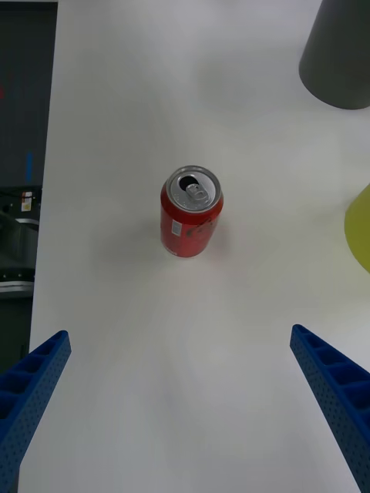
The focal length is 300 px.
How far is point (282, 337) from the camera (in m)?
0.387
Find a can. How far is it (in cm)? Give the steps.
Location: (191, 212)
Opposite edges: (160, 211), (220, 211)
Size in the image = 220 - 160 = 60 px
Real size ≈ 6.2 cm
Depth = focal length · real size / size in the image = 300 · 6.2 / 60 = 31.0 cm
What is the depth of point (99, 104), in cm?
48.3
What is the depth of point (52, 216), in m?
0.406
